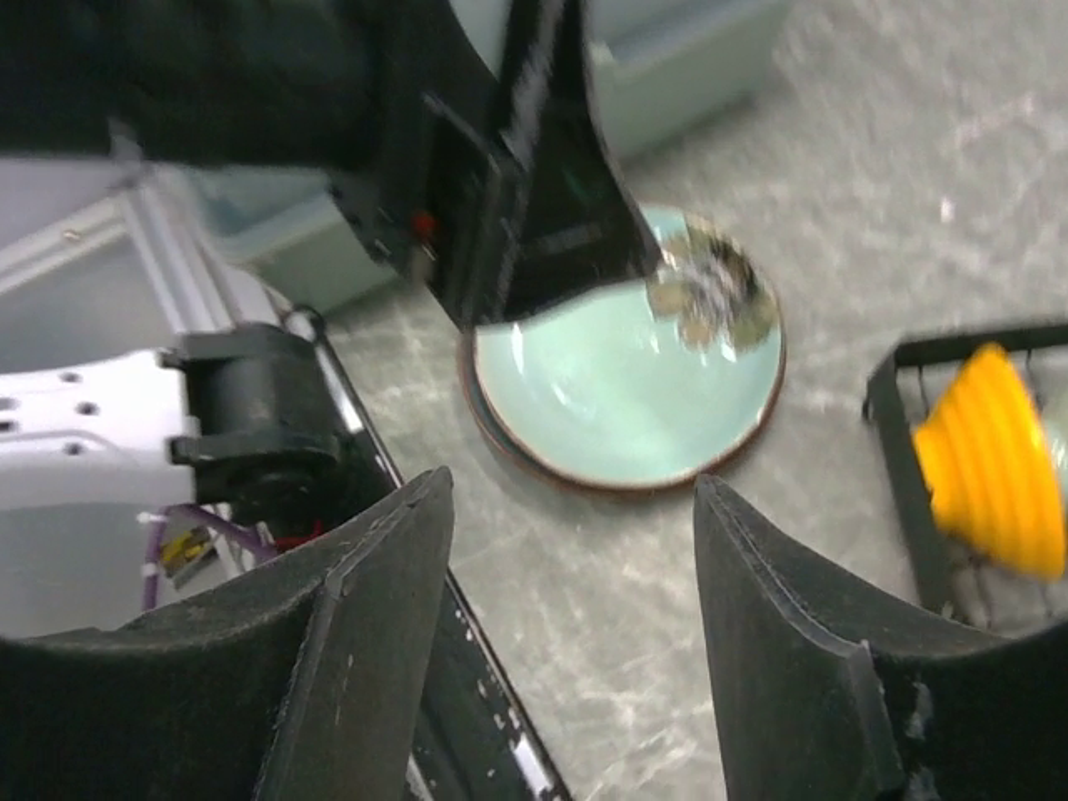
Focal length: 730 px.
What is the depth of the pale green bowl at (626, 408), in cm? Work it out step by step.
Actual size: about 18.6 cm
Edge pixels: (479, 386), (778, 386)
Apparent size = 778 - 479 = 299 px
Distance from the camera = focal length * actual size / apparent size = 730 * 18.6 / 299 = 45.4 cm
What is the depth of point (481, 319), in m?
0.204
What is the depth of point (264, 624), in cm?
7.0
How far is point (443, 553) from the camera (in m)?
0.139
